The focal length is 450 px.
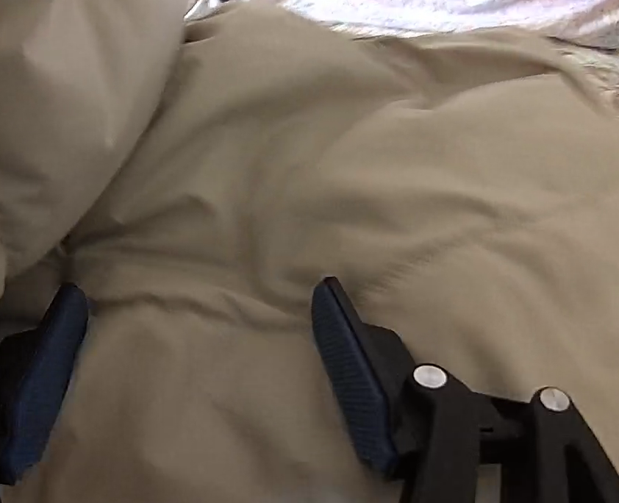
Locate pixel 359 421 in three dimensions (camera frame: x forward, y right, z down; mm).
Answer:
(82, 11, 32)

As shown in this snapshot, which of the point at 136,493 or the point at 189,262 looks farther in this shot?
the point at 189,262

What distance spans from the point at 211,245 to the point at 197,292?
0.50 inches

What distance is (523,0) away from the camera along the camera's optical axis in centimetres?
36.3

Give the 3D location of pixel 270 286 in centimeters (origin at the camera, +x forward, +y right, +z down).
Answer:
(11.3, -1.0, 0.9)

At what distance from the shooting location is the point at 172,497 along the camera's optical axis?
0.271 ft

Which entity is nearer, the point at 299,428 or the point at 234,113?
the point at 299,428

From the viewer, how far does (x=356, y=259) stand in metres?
0.12

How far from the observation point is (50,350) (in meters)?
0.07

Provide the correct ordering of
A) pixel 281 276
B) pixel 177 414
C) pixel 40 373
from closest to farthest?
pixel 40 373, pixel 177 414, pixel 281 276

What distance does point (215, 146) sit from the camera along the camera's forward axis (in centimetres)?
11.5

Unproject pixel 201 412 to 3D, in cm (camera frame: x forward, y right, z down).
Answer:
(9.5, -2.2, 3.7)

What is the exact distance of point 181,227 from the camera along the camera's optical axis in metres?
0.11

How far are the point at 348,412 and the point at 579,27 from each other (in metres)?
0.47

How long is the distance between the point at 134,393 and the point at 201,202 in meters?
0.05

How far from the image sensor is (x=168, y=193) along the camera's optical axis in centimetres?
11.1

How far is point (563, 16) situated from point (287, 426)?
1.517 feet

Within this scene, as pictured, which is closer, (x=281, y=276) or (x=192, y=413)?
(x=192, y=413)

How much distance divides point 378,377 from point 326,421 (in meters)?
0.02

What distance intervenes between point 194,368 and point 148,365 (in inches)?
0.40

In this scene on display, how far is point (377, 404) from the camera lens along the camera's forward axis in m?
0.08

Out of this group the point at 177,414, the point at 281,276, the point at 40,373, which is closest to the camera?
the point at 40,373

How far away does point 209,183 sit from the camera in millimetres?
114
